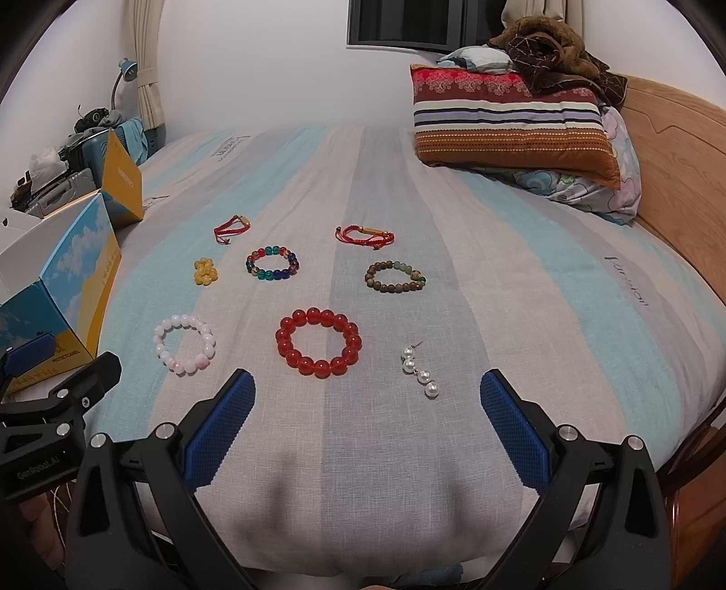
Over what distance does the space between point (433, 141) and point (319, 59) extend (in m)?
0.709

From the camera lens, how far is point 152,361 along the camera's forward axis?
0.655ft

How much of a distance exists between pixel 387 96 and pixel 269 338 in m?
1.205

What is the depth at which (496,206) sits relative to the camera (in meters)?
0.548

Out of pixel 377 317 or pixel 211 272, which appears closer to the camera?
pixel 377 317

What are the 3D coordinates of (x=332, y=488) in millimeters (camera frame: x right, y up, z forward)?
(-24, -123, 147)

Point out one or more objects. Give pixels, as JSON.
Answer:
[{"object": "pink-white bead bracelet", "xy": [184, 344]}, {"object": "pearl string", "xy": [420, 371]}, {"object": "wooden headboard", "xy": [671, 150]}, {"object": "brown bead bracelet", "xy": [394, 276]}, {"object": "red bead bracelet", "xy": [318, 342]}, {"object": "multicolour bracelet", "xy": [272, 263]}]

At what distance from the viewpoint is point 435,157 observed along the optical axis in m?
0.776

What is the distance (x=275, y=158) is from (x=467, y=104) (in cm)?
62.1

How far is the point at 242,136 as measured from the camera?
0.959m

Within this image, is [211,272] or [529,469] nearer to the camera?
[529,469]

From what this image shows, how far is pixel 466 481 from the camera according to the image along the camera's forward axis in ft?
0.494

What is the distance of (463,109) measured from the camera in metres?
0.680

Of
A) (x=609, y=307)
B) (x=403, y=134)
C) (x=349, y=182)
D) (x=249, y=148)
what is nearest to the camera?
(x=609, y=307)

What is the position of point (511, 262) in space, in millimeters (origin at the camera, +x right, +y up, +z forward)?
(197, 47, 357)

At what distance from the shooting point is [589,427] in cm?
17.0

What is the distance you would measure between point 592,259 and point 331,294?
1.488ft

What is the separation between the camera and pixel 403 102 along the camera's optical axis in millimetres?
1020
